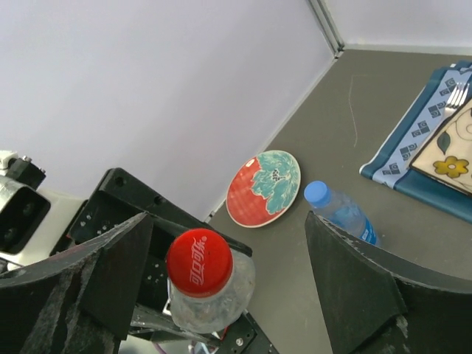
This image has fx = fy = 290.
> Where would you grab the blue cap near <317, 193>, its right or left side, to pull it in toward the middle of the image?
left
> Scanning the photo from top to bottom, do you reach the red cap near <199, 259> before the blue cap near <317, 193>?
no
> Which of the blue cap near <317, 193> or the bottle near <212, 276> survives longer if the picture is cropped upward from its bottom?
the blue cap
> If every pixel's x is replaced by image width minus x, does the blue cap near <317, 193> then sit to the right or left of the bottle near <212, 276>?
left
